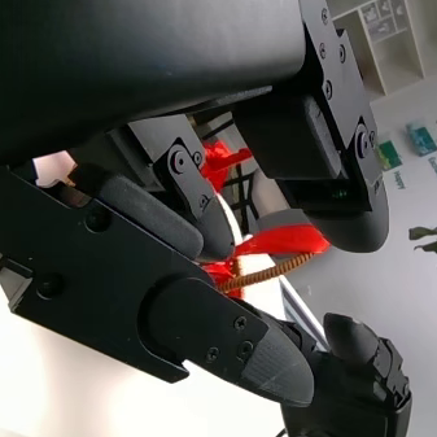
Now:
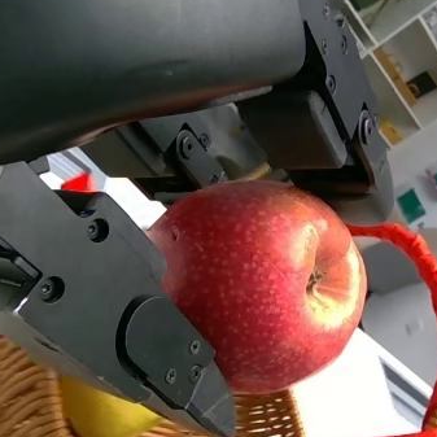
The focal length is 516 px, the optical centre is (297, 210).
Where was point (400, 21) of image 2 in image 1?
[340, 9]
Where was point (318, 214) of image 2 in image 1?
hidden
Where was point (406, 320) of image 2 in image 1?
[297, 286]
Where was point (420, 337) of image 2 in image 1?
[307, 303]
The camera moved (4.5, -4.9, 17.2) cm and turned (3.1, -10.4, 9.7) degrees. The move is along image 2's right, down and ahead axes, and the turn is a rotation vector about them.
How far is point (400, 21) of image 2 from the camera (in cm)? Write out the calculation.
Match in image 1: (340, 9)
Lens distortion: small
With the camera's turn undone = (340, 9) rotated by (-3.1, 10.4, -9.7) degrees = (402, 23)
Shift in x = 402 − 400 = 2 px, too small to triangulate
Estimated depth ≈ 346.5 cm
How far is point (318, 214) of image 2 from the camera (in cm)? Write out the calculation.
Match in image 1: hidden, so can't triangulate
Estimated depth ≈ 15.2 cm
